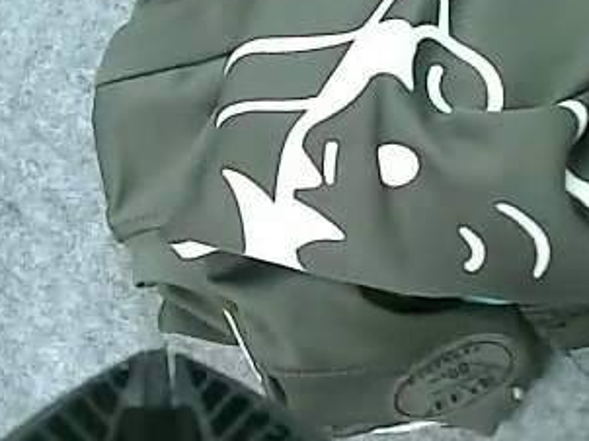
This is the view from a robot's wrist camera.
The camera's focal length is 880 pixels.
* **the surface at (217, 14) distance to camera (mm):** 281
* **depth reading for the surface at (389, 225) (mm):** 195
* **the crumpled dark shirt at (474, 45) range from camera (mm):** 201
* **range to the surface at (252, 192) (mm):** 209
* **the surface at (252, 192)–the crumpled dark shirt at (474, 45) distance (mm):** 60
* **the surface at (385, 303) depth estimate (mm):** 219
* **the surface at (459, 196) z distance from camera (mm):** 184
